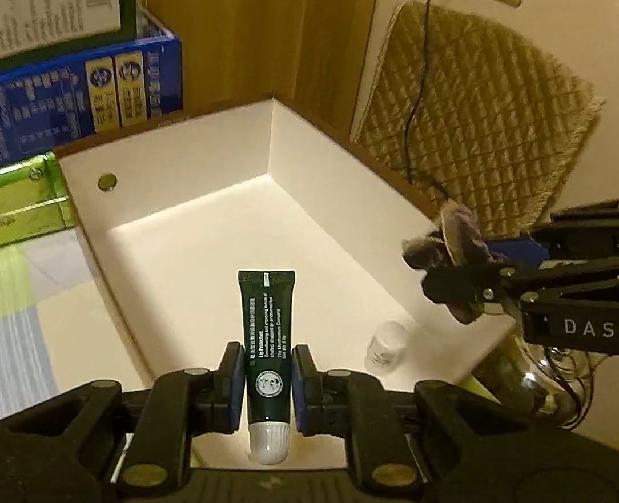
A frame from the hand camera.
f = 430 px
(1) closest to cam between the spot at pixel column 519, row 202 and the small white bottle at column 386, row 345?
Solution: small white bottle at column 386, row 345
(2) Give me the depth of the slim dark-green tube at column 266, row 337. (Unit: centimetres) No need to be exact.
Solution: 14
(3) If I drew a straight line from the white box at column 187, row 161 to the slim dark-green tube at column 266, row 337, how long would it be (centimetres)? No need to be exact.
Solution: 34
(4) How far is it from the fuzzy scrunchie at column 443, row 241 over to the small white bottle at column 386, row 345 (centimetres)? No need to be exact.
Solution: 14
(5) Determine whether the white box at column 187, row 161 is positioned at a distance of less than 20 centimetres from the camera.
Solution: No.
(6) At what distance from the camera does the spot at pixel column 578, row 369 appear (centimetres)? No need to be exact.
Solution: 57
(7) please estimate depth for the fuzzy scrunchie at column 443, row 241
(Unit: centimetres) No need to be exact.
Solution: 21
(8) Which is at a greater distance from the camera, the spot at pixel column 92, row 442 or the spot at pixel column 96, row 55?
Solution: spot at pixel column 96, row 55
